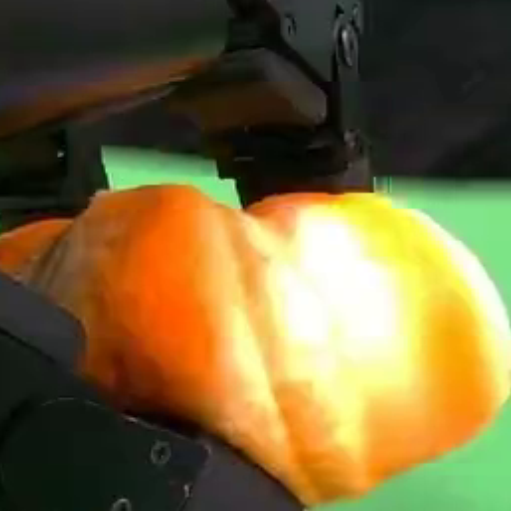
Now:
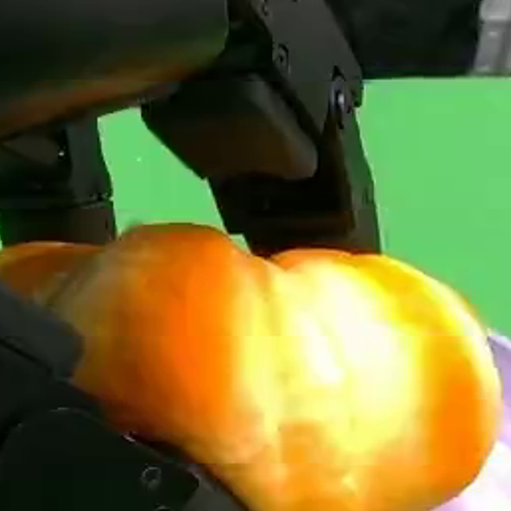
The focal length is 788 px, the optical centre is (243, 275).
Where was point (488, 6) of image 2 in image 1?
out of view
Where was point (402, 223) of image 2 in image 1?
out of view
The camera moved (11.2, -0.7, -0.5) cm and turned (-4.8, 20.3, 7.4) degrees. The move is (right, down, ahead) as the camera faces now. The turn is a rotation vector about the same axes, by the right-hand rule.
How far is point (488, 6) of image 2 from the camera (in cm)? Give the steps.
In image 1: out of view, so can't triangulate
Estimated depth ≈ 89.4 cm
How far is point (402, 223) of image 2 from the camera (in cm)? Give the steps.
In image 1: out of view, so can't triangulate
Estimated depth ≈ 36.7 cm
